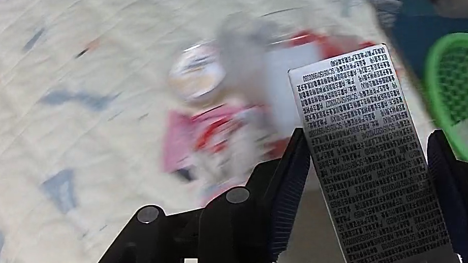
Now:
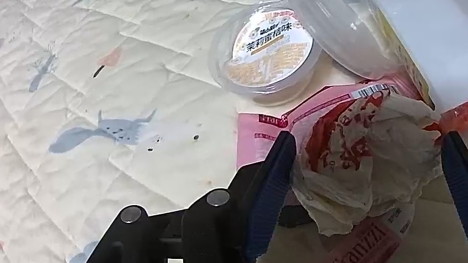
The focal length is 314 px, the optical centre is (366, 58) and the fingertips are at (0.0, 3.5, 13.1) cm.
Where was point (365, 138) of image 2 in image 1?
[225, 142]
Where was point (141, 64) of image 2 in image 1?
[113, 57]
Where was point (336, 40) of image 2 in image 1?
[238, 78]
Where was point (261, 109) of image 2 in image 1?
[185, 109]
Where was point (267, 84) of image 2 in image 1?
[190, 95]
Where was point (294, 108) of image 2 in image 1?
[202, 113]
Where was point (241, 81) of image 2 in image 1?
[175, 88]
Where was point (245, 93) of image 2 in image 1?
[176, 97]
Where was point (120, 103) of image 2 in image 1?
[96, 81]
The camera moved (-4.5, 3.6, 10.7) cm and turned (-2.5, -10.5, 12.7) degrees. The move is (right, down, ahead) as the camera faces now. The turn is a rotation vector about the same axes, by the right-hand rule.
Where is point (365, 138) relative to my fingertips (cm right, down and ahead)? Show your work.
Same point in image 1: (225, 142)
Lens distortion: too large to triangulate
Estimated depth: about 10.9 cm
Right of the camera = (x - centre x) * depth / focal length = (365 - 366) * 10.9 / 314 = 0.0 cm
Down from the camera = (y - centre y) * depth / focal length = (138 - 58) * 10.9 / 314 = 2.8 cm
Offset = (right, down, depth) - fingertips = (0.0, 2.8, 10.9) - (0.0, 3.5, 13.1) = (0.0, -0.7, -2.2) cm
Is that point where the fingertips would close? maybe
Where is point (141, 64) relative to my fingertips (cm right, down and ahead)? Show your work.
Same point in image 1: (113, 57)
Lens distortion: too large to triangulate
Estimated depth: about 18.8 cm
Right of the camera: about -16.7 cm
Down from the camera: about 0.5 cm
Offset = (right, down, depth) - fingertips = (-16.7, 0.5, 18.8) - (0.0, 3.5, 13.1) = (-16.7, -3.0, 5.7) cm
Is that point where the fingertips would close? no
